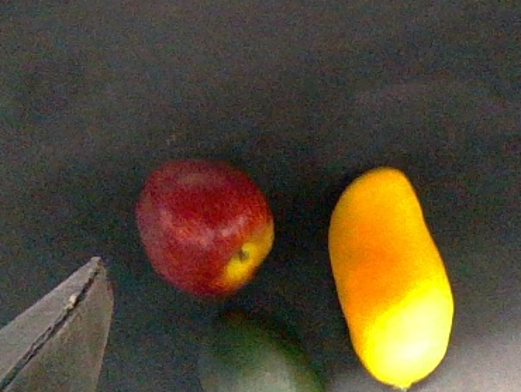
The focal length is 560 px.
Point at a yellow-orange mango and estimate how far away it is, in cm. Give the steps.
Location: (390, 275)
Opposite edges: (359, 176), (421, 380)
Size in pixels = sqrt((421 - 359)**2 + (380 - 176)**2) = 213 px
Actual size ~ 10.4 cm
Distance = focal length * actual size / size in pixels = 560 * 10.4 / 213 = 27.3 cm
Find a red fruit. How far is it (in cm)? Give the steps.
Location: (204, 227)
Opposite edges: (144, 186), (261, 264)
Size in pixels = sqrt((261 - 144)**2 + (264 - 186)**2) = 141 px
Actual size ~ 7.4 cm
Distance = focal length * actual size / size in pixels = 560 * 7.4 / 141 = 29.4 cm
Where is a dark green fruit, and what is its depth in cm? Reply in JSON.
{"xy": [269, 389], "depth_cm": 25.7}
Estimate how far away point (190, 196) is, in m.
0.28
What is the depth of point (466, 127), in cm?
33.7
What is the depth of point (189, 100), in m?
0.38
